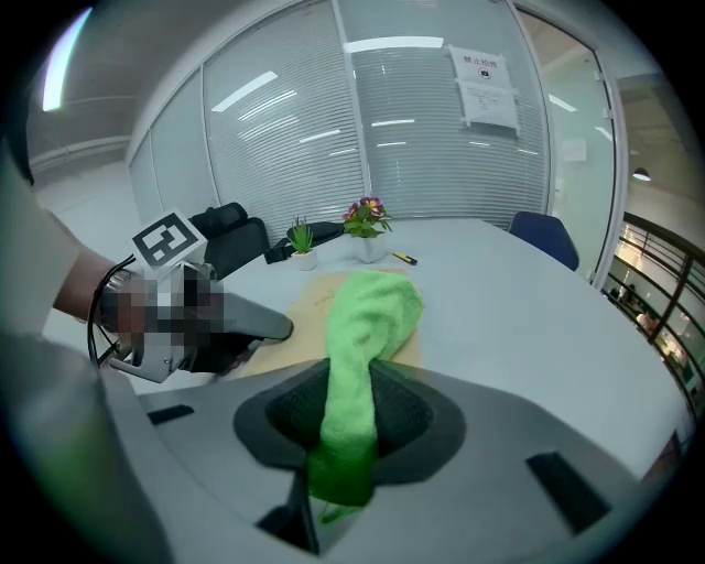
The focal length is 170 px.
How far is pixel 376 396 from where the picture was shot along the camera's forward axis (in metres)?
0.093

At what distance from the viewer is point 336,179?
812 mm

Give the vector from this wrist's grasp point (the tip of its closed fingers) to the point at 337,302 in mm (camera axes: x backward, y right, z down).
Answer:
(-18, -3, -35)

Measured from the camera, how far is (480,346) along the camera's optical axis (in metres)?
0.153

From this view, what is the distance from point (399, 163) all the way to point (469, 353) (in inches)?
34.85

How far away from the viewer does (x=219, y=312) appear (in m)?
0.122

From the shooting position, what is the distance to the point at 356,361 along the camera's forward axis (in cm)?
9.5

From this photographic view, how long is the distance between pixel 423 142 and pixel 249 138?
1016 mm

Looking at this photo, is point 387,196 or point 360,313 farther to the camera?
point 387,196

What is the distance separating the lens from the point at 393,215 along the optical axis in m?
0.858

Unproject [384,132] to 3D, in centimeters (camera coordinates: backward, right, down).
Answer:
(-66.0, 16.9, -72.5)

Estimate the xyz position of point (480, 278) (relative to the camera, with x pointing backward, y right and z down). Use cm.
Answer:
(-26.9, 24.7, -0.1)

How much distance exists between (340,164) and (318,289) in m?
0.811

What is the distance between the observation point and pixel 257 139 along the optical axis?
2.471ft

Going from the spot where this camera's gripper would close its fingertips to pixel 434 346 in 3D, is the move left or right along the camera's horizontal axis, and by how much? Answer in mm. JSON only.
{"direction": "right", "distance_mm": 102}

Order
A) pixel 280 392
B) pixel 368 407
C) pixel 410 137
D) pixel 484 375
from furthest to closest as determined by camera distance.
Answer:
pixel 410 137, pixel 484 375, pixel 368 407, pixel 280 392

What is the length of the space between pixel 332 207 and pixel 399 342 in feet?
2.956

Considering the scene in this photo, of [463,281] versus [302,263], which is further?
[302,263]

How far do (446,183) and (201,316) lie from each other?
1.008m

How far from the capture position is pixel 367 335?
10.6 centimetres

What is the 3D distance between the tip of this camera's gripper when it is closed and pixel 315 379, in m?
0.026

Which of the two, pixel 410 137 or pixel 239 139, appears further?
pixel 239 139

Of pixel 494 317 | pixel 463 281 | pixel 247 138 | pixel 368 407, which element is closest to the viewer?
pixel 368 407

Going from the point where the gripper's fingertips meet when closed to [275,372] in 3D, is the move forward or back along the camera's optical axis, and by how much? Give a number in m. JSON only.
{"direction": "back", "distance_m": 0.028}

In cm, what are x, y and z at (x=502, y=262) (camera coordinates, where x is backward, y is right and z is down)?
(-30.4, 35.1, -3.7)

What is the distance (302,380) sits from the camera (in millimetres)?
75

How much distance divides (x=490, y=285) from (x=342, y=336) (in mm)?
291
